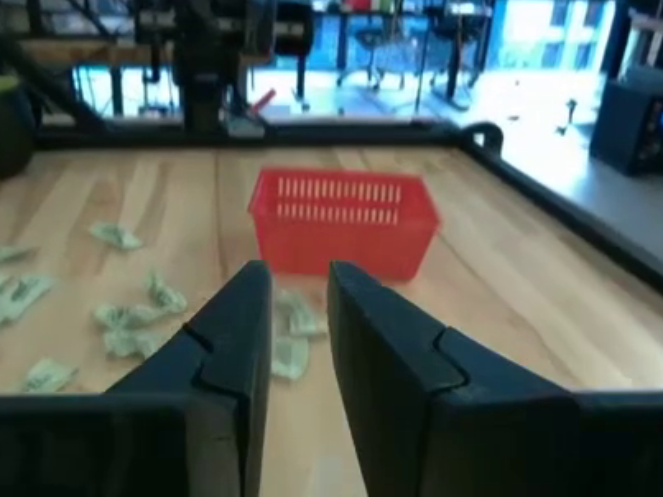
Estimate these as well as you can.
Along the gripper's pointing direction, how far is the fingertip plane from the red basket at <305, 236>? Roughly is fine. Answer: 29 centimeters
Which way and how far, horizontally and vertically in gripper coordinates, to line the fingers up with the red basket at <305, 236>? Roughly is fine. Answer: 2 centimeters right, then 12 centimeters down
